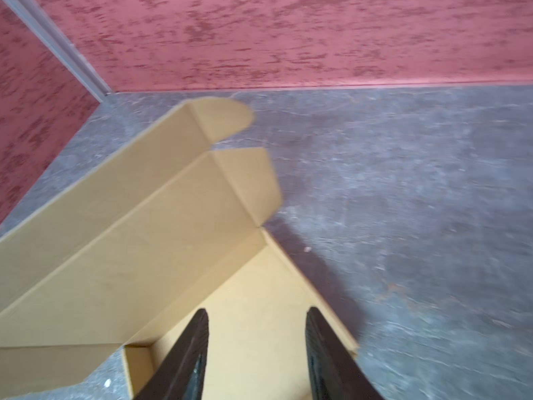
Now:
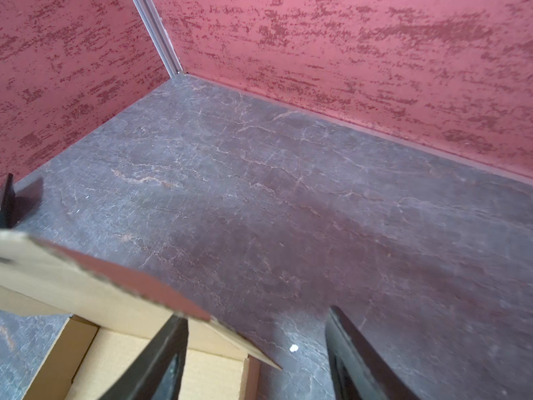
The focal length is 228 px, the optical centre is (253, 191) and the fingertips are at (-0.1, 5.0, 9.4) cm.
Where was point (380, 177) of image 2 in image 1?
[321, 117]
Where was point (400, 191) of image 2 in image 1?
[337, 121]
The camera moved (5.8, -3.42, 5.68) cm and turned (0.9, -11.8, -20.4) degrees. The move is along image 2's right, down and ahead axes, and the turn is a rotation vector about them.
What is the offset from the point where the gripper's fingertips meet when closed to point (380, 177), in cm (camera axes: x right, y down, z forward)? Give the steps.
Match in image 1: (321, 117)
Lens distortion: small, but non-square pixels can throw off triangulation
Depth by eye ≈ 29.5 cm
Right of the camera = (x - centre x) × depth / focal length = (380 - 253) × 29.5 / 228 = 16.4 cm
Down from the camera = (y - centre y) × depth / focal length = (177 - 191) × 29.5 / 228 = -1.8 cm
Offset = (right, down, depth) - fingertips = (16.4, -1.8, 29.5) - (-0.1, 5.0, 9.4) = (16.5, -6.8, 20.1) cm
Between the fingers? no
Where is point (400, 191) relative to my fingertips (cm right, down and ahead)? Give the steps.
Match in image 1: (337, 121)
Lens distortion: small, but non-square pixels can throw off triangulation
Depth by eye ≈ 27.6 cm
Right of the camera = (x - centre x) × depth / focal length = (400 - 253) × 27.6 / 228 = 17.8 cm
Down from the camera = (y - centre y) × depth / focal length = (191 - 191) × 27.6 / 228 = 0.0 cm
Offset = (right, down, depth) - fingertips = (17.8, 0.0, 27.6) - (-0.1, 5.0, 9.4) = (17.9, -5.0, 18.2) cm
Between the fingers? no
